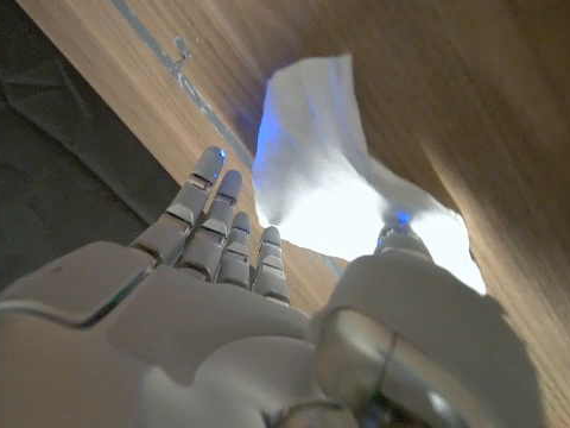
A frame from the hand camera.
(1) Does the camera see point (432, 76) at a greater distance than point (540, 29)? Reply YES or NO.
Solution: YES.
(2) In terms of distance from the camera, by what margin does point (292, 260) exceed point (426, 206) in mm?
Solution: 178 mm.
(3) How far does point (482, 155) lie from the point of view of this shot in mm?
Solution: 102 mm.
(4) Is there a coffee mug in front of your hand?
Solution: No, there isn't one.
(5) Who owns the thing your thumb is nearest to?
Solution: I can't tell who owns it from a photo.
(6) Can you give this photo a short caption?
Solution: Robot hand by a brightly lit white cloth on wood
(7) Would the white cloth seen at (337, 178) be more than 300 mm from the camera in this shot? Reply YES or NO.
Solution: NO.
